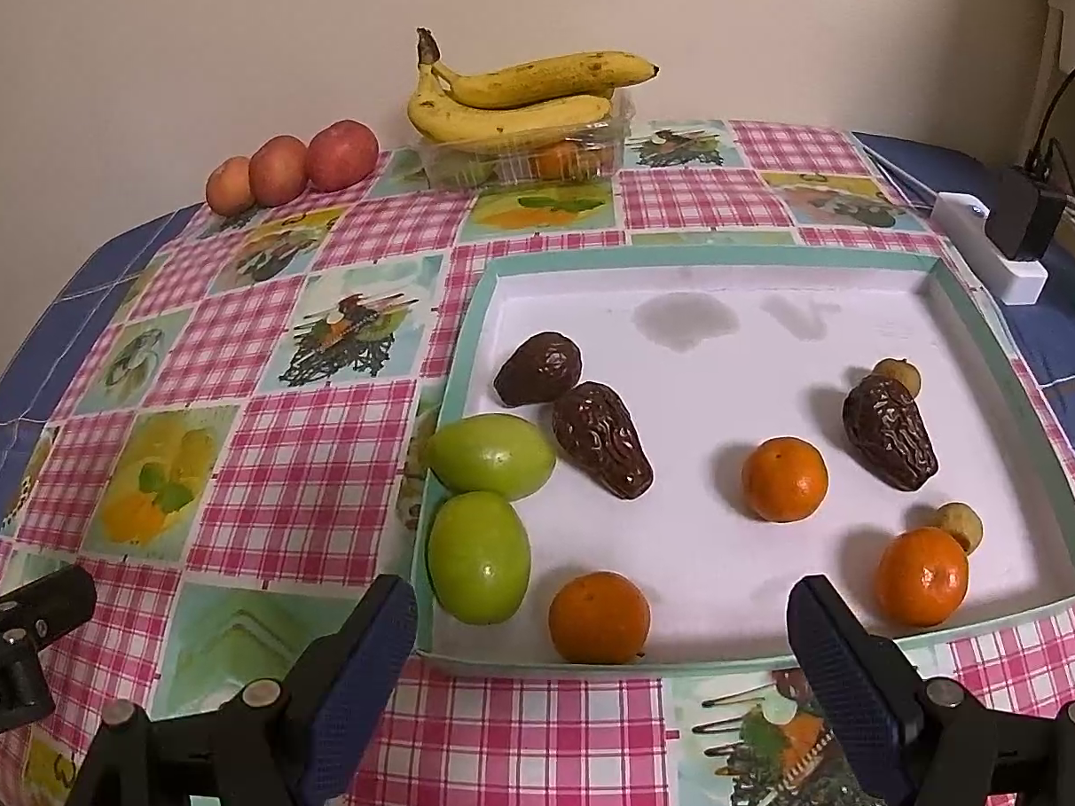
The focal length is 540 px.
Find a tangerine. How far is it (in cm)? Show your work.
Pixel: (785, 473)
Edge pixels: (784, 436), (784, 521)
Size in pixels = 521 - 436 = 85 px
Actual size: about 3.4 cm
Distance = focal length * actual size / size in pixels = 540 * 3.4 / 85 = 21.6 cm
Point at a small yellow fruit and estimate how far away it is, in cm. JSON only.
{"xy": [953, 517], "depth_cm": 19.3}
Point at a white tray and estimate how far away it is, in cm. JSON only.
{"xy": [731, 349], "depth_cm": 28.5}
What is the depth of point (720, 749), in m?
0.17
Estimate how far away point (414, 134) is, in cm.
51.7
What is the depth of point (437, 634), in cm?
19.7
